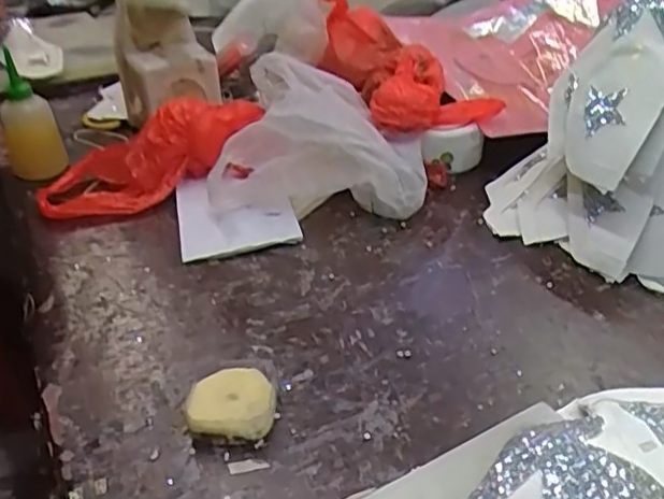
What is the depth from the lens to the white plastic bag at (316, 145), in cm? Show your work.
Edges: (207, 176), (426, 176)
Physical size across the line of sight ≈ 26.4 cm
Apparent size = 426 - 207 = 219 px
Focal length ≈ 670 px
Distance = focal length · physical size / apparent size = 670 · 26.4 / 219 = 80.8 cm
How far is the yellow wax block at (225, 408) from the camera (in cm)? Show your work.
Edges: (184, 404), (276, 404)
Physical size across the line of sight ≈ 6.9 cm
Apparent size = 276 - 184 = 92 px
Distance = focal length · physical size / apparent size = 670 · 6.9 / 92 = 50.2 cm
